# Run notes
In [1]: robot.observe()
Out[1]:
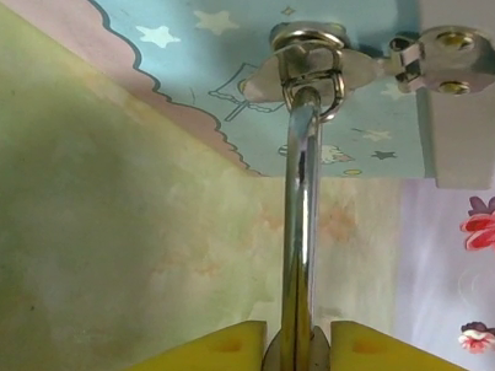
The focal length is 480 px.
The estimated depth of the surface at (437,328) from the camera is 23.4 in.
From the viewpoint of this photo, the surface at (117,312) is 4.0 in away.
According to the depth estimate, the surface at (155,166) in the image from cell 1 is 4.4 in from the camera.
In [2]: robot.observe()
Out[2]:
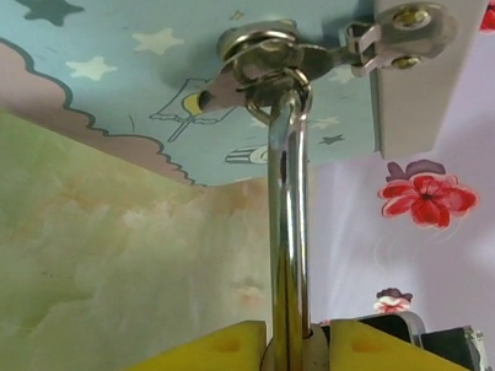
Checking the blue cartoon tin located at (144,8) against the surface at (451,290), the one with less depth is the blue cartoon tin located at (144,8).
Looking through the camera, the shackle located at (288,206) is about 2.9 in away.
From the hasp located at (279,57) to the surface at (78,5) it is 1.1 in.
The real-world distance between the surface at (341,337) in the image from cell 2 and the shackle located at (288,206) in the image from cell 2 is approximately 1.1 in.
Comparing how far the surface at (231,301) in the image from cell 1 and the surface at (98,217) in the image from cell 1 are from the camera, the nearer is the surface at (98,217) in the image from cell 1.
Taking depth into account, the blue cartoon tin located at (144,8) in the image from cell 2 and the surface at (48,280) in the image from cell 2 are 3.7 in apart.
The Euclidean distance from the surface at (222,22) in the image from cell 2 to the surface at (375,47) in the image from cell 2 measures 0.9 in.
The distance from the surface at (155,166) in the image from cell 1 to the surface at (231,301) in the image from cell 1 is 2.2 in.
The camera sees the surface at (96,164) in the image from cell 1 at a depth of 3.7 in.
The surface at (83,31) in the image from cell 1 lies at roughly 3.1 in from the camera.
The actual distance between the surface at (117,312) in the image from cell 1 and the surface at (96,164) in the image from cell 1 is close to 1.2 in.
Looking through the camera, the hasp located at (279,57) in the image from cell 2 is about 2.8 in away.
